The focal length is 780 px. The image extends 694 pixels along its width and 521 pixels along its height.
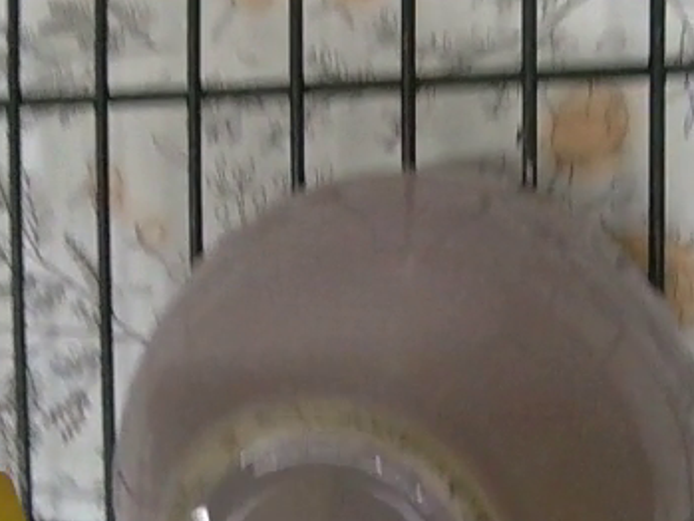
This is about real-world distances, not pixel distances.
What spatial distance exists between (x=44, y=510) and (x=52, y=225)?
8.2 cm

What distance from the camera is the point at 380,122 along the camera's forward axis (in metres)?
0.193

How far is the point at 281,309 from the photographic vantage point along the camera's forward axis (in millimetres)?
124

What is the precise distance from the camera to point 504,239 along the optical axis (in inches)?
5.14

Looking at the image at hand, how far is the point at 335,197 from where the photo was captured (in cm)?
14.3

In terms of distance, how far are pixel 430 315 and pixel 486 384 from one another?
0.044 ft

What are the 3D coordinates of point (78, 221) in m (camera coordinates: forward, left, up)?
(0.221, 0.075, 0.011)

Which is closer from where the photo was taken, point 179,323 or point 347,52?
point 179,323

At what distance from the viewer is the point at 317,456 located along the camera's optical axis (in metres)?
0.108

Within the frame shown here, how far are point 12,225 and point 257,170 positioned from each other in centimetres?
7.6

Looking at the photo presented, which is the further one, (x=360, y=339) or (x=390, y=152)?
(x=390, y=152)

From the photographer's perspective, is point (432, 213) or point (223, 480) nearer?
point (223, 480)

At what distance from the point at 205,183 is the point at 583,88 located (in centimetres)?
10.0

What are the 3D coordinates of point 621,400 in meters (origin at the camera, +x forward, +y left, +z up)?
(0.119, -0.042, -0.021)

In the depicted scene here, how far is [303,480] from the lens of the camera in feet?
0.357

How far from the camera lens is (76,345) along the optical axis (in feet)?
0.735

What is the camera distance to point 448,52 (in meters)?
0.187

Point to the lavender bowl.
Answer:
[412, 388]
